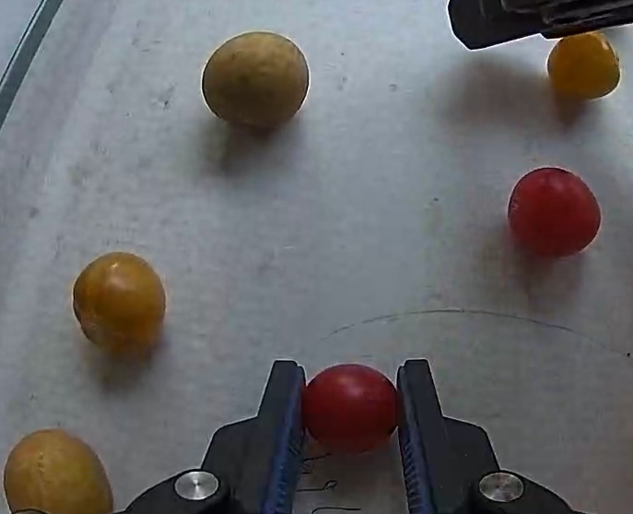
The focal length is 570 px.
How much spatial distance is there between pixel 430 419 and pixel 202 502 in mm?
44

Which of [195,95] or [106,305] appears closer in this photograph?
[106,305]

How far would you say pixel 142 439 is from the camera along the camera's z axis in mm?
129

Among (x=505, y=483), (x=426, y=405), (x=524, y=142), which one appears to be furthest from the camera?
(x=524, y=142)

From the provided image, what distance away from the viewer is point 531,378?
0.131 meters

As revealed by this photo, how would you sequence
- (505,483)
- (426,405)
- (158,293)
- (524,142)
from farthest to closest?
(524,142) > (158,293) > (426,405) > (505,483)

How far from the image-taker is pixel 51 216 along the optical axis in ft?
0.489

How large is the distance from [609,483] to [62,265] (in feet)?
0.506

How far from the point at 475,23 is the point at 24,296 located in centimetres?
14.1

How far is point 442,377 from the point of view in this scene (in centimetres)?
13.1

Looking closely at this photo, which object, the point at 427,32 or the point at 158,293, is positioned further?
the point at 427,32

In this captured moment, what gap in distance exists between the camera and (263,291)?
0.139m

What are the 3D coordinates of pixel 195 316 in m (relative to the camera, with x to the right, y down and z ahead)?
(-0.030, 0.015, 0.138)

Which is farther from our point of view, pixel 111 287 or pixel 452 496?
pixel 111 287

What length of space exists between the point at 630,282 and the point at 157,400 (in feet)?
0.416

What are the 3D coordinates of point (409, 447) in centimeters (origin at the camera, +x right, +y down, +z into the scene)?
(1.7, 3.5, 9.8)

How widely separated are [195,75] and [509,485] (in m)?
0.138

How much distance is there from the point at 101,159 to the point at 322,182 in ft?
0.211

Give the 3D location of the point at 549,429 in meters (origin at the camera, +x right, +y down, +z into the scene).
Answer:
(0.056, 0.043, 0.127)

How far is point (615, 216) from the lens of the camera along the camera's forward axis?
14.3 cm

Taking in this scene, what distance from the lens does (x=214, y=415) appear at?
0.428 ft

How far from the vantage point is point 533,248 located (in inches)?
5.11

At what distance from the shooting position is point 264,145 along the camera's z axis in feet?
0.498
